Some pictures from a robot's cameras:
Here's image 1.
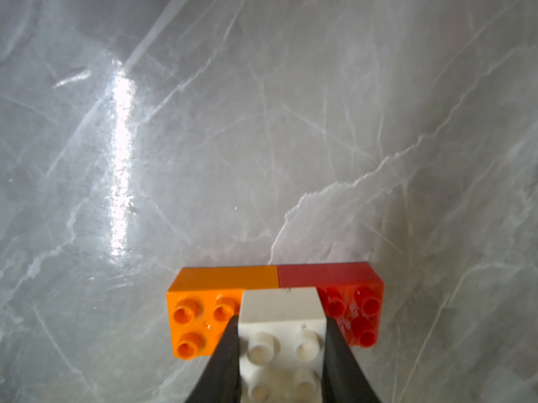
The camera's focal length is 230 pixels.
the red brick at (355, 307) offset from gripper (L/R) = Right by 3.2 centimetres
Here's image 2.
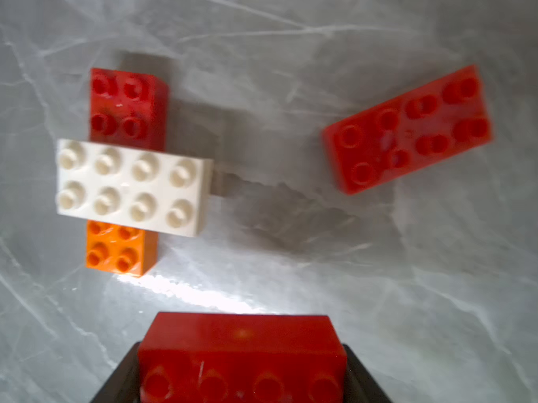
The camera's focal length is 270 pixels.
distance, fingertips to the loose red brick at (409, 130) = 11.0 centimetres
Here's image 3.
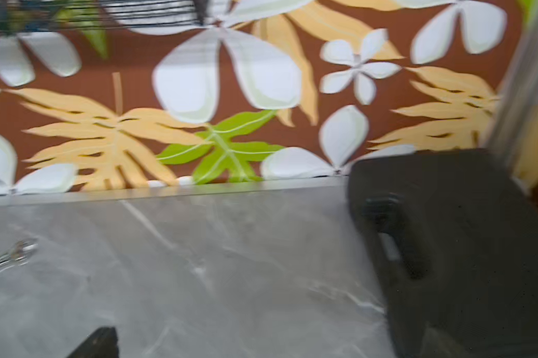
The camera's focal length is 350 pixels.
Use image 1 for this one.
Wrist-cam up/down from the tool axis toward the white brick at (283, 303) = Up
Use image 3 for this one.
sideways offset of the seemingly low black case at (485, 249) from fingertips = Right by 21.3 centimetres
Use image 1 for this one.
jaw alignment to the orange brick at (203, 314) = Left by 3.5 centimetres and up by 0.3 centimetres
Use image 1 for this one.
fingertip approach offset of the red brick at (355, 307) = 1.0 centimetres
